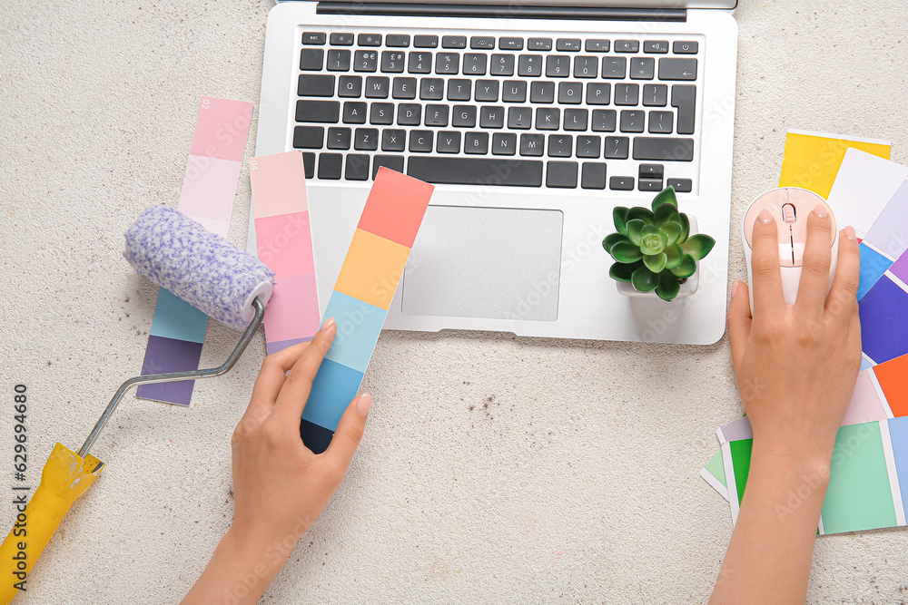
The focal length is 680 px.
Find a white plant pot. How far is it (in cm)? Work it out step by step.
Location: (685, 286)
Opposite edges: (632, 297), (698, 260)
Apparent size = √((698 − 632)² + (297 − 260)²) = 76 px
Real size ≈ 4.9 cm
Distance = focal length × real size ÷ apparent size = 680 × 4.9 ÷ 76 = 43.8 cm
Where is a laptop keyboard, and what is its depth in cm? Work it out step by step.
Location: (499, 111)
Opposite edges: (296, 103), (695, 114)
Apparent size = √((695 − 296)² + (114 − 103)²) = 399 px
Real size ≈ 27.5 cm
Distance = focal length × real size ÷ apparent size = 680 × 27.5 ÷ 399 = 46.9 cm
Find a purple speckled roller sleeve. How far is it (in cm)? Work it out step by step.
Location: (193, 263)
Opposite edges: (130, 227), (248, 296)
Apparent size = √((248 − 130)² + (296 − 227)²) = 137 px
Real size ≈ 9.1 cm
Distance = focal length × real size ÷ apparent size = 680 × 9.1 ÷ 137 = 45.2 cm
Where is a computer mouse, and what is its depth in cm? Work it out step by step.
Location: (789, 234)
Opposite edges: (786, 302), (788, 187)
Apparent size = √((788 − 786)² + (302 − 187)²) = 115 px
Real size ≈ 7.5 cm
Distance = focal length × real size ÷ apparent size = 680 × 7.5 ÷ 115 = 44.3 cm
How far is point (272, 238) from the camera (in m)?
0.483
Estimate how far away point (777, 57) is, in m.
0.484
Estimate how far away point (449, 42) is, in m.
0.476
